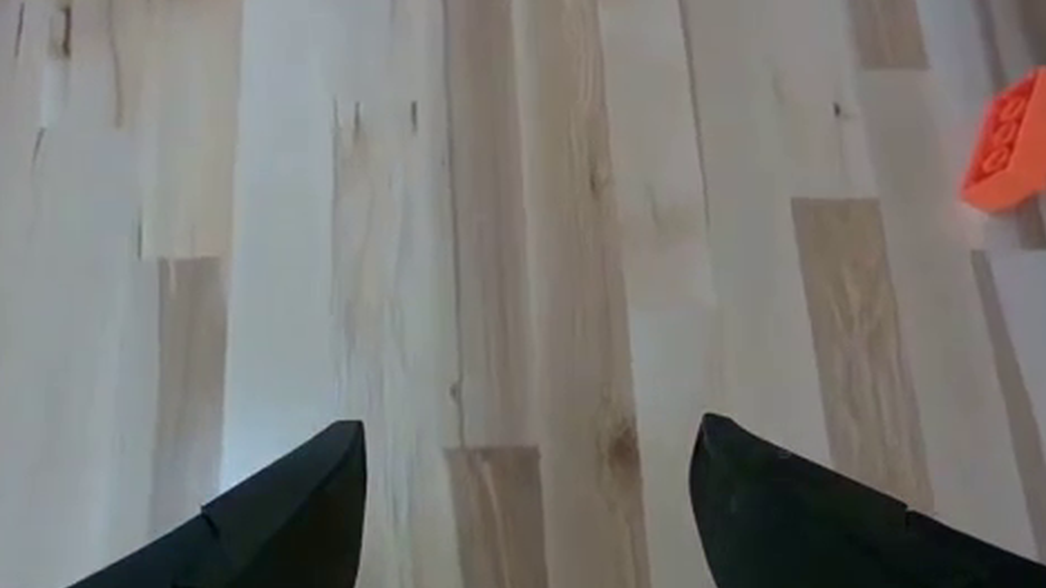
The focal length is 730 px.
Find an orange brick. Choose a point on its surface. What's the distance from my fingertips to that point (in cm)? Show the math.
Where the fingertips would meet: pixel (525, 458), depth ≈ 11.0 cm
Orange brick: pixel (1029, 112), depth ≈ 34.0 cm
Forward = object depth − fingertip depth = 34.0 − 11.0 = 23.0 cm
Right of the fingertips ≈ 26.1 cm
Down from the fingertips ≈ -12.3 cm
Distance = √(forward² + right² + down²) = √(23.0² + 26.1² + (-12.3)²) = 36.9 cm
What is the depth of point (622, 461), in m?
0.309
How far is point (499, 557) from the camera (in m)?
0.294
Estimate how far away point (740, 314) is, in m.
0.331
